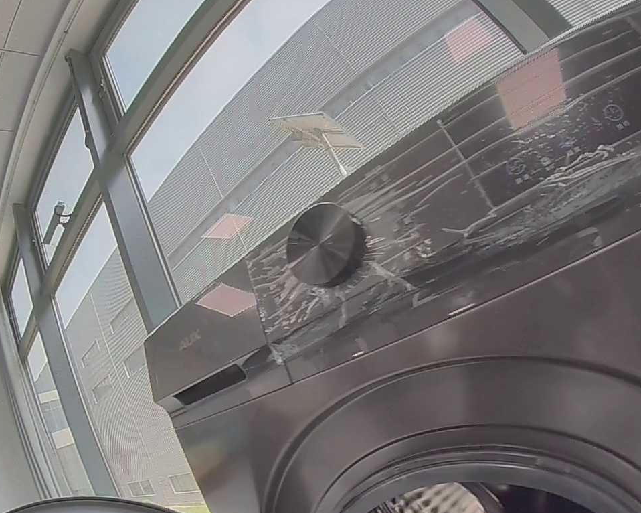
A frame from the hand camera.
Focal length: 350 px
- Please tell me the depth of point (558,323) as seen from the camera. In m, please.
= 0.18
- What depth does the camera see point (255,41) at, in m?
= 1.24
- Give me the depth of point (53,357). In m, please.
= 1.96
